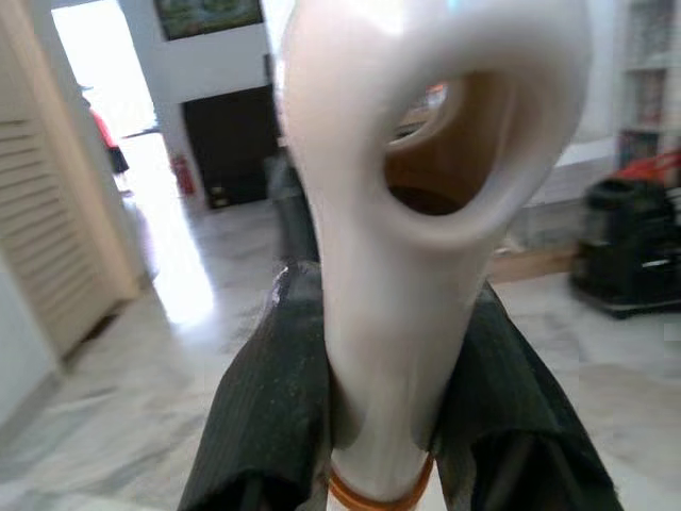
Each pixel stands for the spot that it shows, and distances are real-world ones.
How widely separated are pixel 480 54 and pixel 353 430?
60mm

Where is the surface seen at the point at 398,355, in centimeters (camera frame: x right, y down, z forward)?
(0.7, 1.4, 5.9)

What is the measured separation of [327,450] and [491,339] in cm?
3.0

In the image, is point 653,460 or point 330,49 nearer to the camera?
point 330,49

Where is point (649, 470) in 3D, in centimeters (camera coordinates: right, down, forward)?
(58.8, 41.9, 83.8)

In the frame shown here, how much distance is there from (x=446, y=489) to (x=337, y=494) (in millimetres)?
29

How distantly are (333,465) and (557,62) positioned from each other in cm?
7.4

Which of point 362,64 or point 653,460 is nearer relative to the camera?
point 362,64

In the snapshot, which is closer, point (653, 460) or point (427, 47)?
point (427, 47)

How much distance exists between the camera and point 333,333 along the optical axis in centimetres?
6.3

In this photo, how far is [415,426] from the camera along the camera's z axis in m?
0.069

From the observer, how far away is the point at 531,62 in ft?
0.200

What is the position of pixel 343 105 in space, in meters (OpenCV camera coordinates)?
(0.000, -0.018, 0.054)

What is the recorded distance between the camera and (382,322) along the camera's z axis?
2.21 inches

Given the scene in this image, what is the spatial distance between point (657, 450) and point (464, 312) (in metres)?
1.070

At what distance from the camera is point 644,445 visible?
0.869 meters

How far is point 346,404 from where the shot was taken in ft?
0.223

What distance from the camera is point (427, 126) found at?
2.74 inches

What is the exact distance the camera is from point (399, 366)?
2.38 inches

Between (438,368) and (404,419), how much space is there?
11 millimetres

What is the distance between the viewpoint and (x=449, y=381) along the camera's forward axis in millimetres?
68
